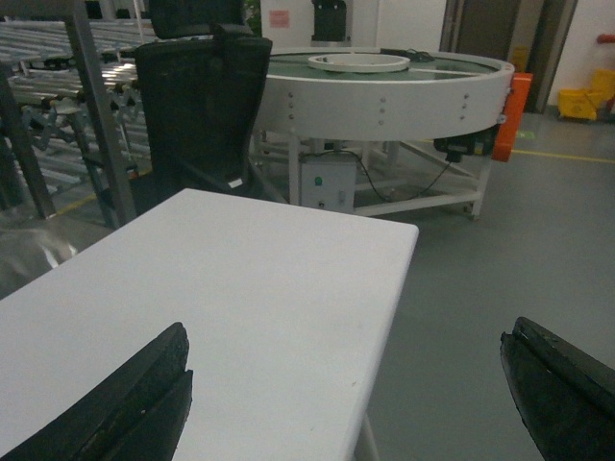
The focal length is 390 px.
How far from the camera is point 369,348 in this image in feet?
1.426

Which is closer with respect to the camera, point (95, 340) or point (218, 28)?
point (95, 340)

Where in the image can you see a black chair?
(197,107)

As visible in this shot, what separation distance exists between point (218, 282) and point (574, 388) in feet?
1.665

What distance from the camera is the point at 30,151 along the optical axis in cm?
119.8

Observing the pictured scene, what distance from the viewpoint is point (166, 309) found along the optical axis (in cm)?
49.8

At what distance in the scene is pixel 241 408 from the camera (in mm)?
369

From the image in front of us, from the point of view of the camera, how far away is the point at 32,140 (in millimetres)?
1452

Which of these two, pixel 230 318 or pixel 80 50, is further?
pixel 80 50

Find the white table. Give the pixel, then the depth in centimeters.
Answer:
(249, 287), 53.8 centimeters

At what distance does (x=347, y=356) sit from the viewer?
425 millimetres

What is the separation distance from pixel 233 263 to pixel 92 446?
534 millimetres

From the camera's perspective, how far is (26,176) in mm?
1221

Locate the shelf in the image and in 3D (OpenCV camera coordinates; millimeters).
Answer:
(92,107), at (-560, -333, 964)

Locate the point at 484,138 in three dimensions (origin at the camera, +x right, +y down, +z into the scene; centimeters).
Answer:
(85.4, -52.0, 198.8)

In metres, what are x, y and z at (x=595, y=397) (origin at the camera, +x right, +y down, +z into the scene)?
(0.053, 0.030, 0.074)

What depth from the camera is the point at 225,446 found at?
0.336 metres

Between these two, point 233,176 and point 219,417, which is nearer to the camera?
point 219,417

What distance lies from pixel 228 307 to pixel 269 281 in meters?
0.073

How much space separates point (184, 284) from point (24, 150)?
39.75 inches
